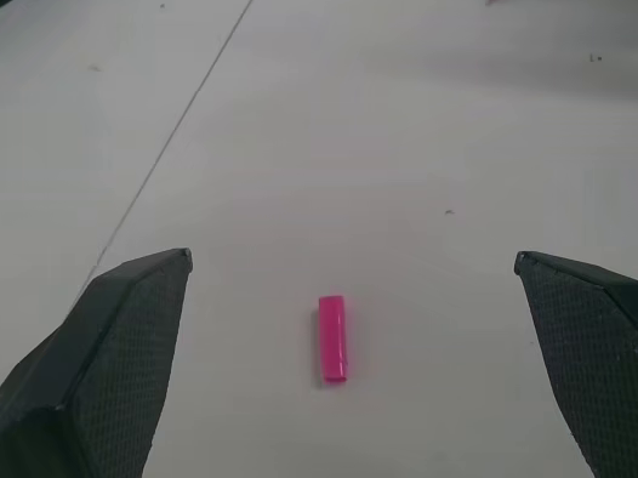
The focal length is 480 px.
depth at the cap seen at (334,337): 18.4cm.
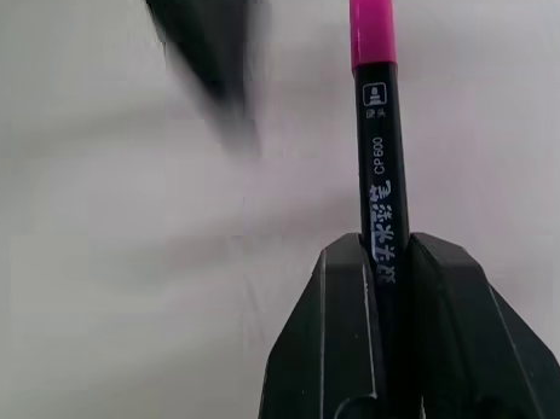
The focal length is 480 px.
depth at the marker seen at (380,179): 9.3cm.
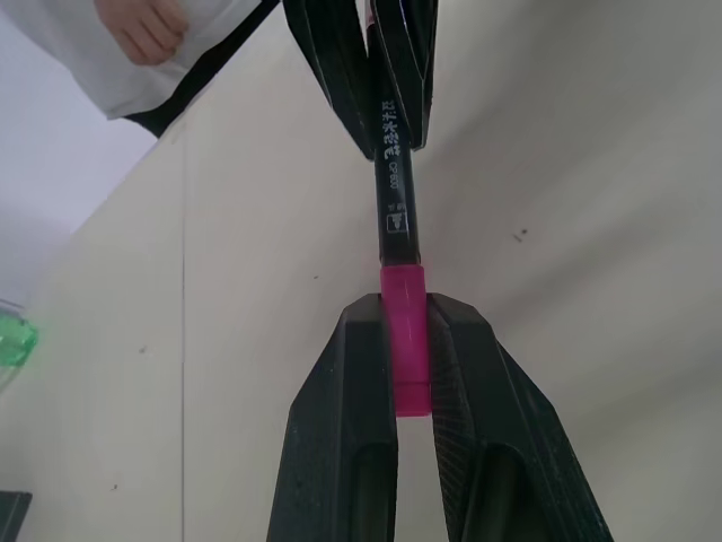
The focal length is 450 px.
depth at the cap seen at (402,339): 9.2cm.
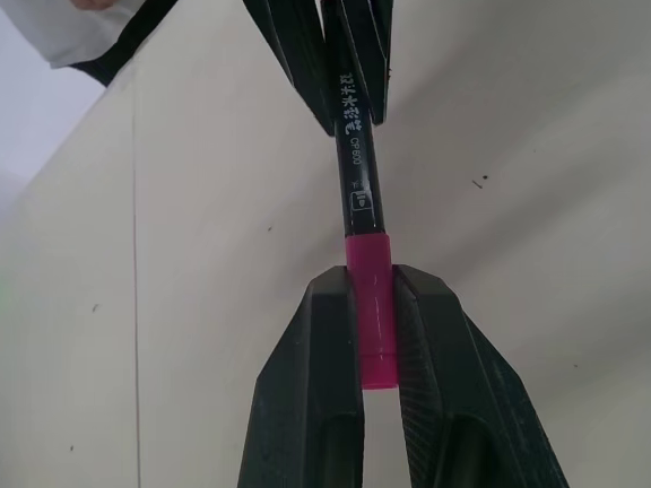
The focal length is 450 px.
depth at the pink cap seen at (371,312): 9.3cm.
